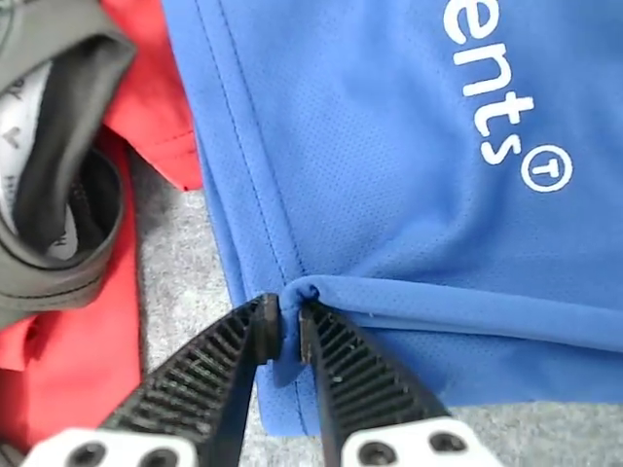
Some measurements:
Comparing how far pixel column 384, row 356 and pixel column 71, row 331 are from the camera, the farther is pixel column 71, row 331.
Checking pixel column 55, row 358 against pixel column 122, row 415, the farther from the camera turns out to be pixel column 55, row 358.
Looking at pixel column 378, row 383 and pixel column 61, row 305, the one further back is pixel column 61, row 305.
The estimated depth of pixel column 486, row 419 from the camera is 133 millimetres.
